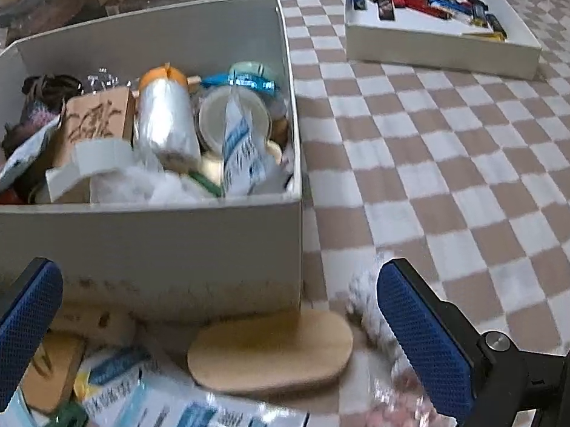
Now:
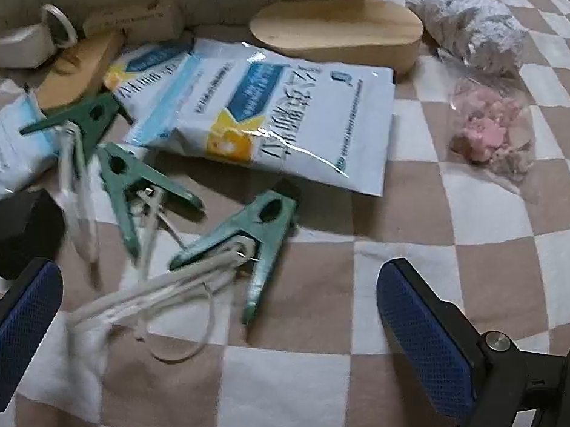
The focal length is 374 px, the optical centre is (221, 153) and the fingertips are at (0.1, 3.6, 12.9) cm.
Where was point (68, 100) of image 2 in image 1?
[48, 407]
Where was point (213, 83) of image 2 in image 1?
out of view
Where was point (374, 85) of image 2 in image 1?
out of view
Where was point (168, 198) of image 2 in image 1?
out of view
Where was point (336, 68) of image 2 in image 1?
[256, 412]
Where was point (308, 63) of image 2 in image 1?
[234, 404]
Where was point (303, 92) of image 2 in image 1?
out of view
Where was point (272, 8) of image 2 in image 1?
[210, 331]
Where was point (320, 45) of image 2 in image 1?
[245, 387]
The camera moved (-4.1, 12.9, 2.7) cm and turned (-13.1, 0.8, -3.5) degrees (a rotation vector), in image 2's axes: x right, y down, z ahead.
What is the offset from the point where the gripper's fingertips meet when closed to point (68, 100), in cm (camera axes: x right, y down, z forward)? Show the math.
Match in image 1: (48, 407)
Lens distortion: too large to triangulate
Estimated depth ≈ 16.7 cm
Right of the camera ≈ -7.3 cm
Down from the camera ≈ -2.5 cm
From the fingertips = (right, down, depth) - fingertips = (-7.3, -2.5, 16.7) - (0.1, 3.6, 12.9) = (-7.4, -6.1, 3.8) cm
If I closed now, would that point be between the fingertips? no
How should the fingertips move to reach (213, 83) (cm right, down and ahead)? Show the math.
Match in image 1: out of view, so can't triangulate
Estimated depth ≈ 15.1 cm
Right of the camera = (x - centre x) · depth / focal length = (213 - 221) · 15.1 / 374 = -0.3 cm
Down from the camera = (y - centre y) · depth / focal length = (83 - 153) · 15.1 / 374 = -2.8 cm
From the fingertips = (right, down, depth) - fingertips = (-0.3, -2.8, 15.1) - (0.1, 3.6, 12.9) = (-0.4, -6.4, 2.2) cm
If I closed now, would that point be between the fingertips? no
